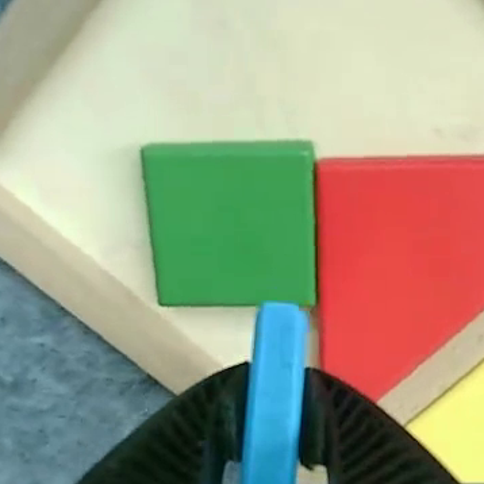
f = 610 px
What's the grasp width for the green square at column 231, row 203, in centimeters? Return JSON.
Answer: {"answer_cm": 3.4}
